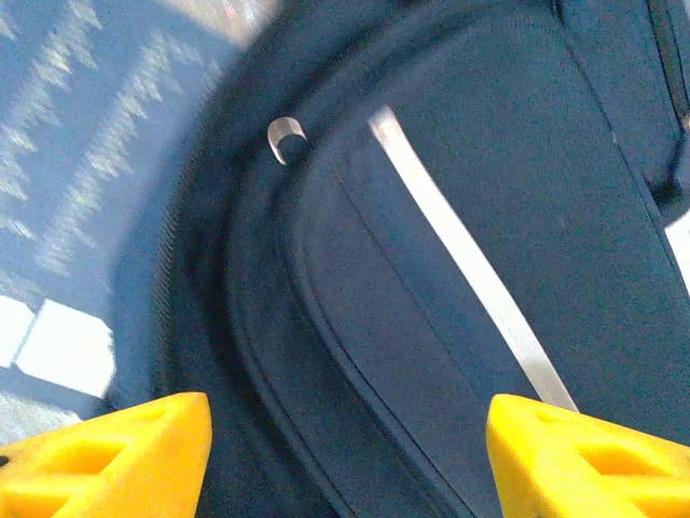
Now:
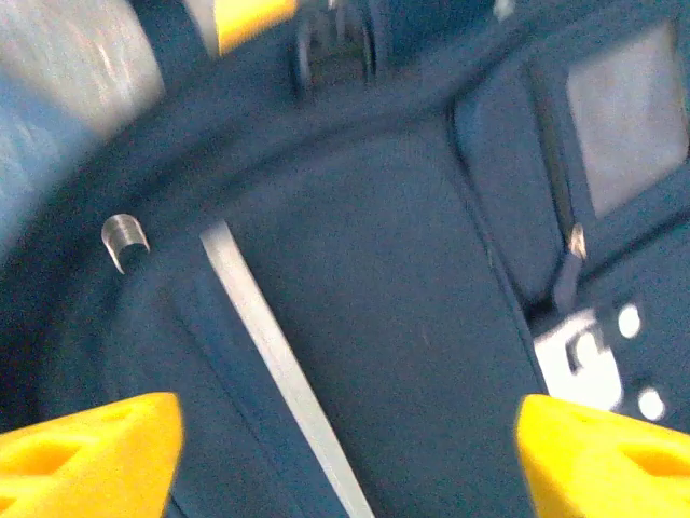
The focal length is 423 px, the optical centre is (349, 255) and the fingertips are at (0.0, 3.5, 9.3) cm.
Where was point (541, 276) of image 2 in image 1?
[662, 159]
